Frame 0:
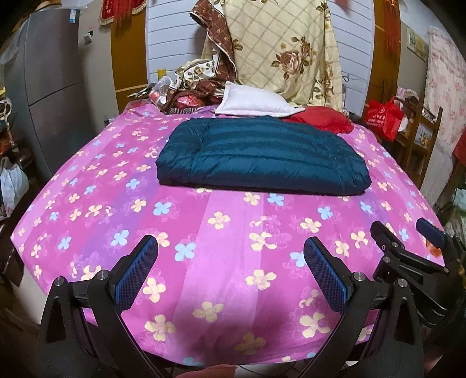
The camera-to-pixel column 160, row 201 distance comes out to 36.6 centimeters.
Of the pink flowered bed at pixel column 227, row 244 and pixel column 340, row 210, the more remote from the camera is pixel column 340, row 210.
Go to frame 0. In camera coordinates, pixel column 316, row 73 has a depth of 90.4 centimeters.
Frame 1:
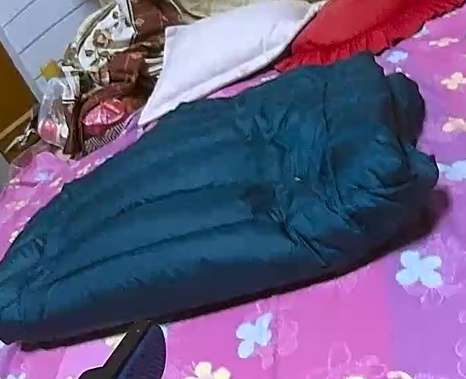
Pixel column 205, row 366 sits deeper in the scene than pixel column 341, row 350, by 5.3 centimeters.
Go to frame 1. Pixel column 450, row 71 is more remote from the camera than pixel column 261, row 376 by 20.1 centimeters.
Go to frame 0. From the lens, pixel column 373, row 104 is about 100.6 centimeters away.
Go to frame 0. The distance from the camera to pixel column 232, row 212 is 35.2 centimeters.
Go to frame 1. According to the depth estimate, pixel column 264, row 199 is 36.2 centimeters from the camera.
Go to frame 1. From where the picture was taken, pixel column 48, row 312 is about 42.3 centimeters away.
